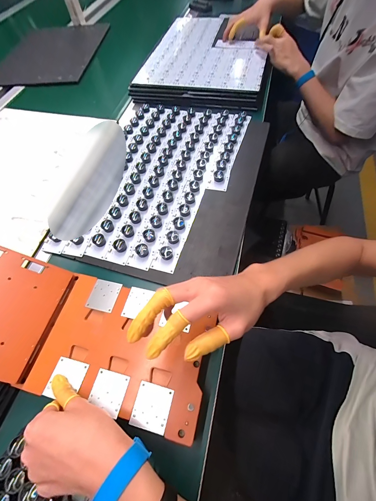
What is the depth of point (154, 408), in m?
0.292
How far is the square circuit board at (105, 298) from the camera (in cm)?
37.2
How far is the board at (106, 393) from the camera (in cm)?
30.6
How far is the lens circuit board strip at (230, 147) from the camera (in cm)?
56.3
